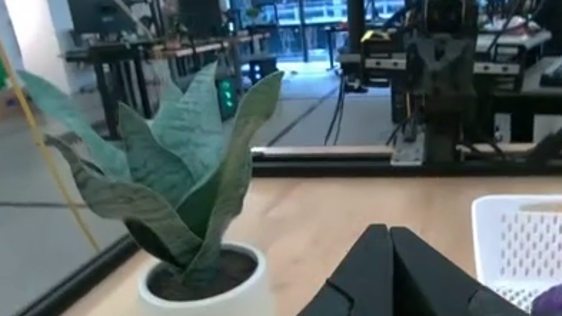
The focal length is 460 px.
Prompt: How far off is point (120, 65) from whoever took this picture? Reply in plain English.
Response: Depth: 4.45 m.

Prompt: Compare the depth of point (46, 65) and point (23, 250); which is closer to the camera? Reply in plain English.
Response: Point (23, 250), it seems.

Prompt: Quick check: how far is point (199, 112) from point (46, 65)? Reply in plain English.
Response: 5.02 m

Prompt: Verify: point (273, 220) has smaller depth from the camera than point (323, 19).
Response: yes

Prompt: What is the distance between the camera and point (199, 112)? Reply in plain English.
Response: I'd estimate 0.38 m.

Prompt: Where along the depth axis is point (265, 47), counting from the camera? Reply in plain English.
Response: I'd estimate 4.74 m.

